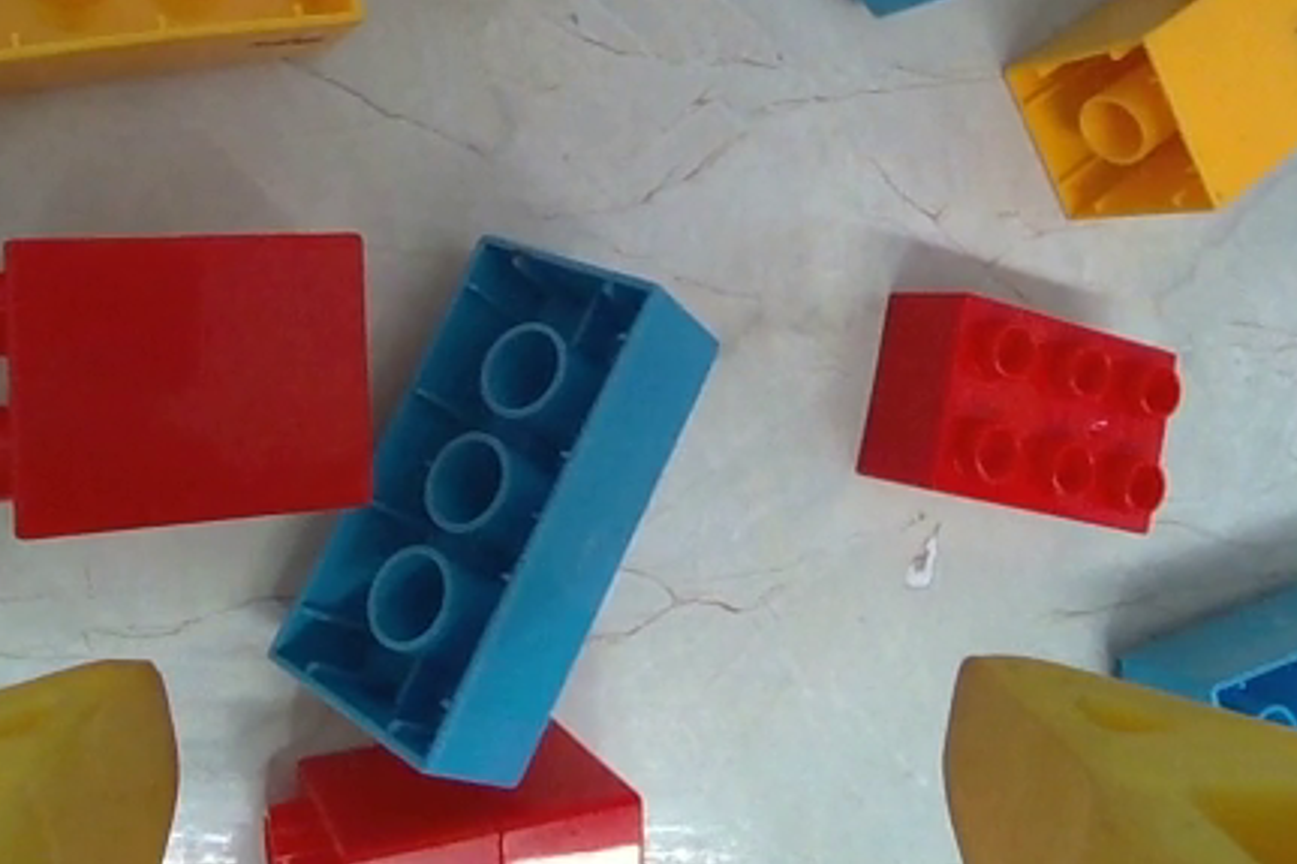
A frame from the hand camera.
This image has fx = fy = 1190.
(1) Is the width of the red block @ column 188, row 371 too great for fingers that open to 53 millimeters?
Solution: no
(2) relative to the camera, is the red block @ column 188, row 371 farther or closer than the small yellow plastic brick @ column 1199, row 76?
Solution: closer
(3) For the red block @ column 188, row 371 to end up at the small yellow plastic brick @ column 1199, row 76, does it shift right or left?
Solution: right
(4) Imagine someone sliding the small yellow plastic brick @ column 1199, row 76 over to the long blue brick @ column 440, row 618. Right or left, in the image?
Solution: left
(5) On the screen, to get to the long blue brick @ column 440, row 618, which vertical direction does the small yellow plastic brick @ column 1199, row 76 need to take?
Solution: down
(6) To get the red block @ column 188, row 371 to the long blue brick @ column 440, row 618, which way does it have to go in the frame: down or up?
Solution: down
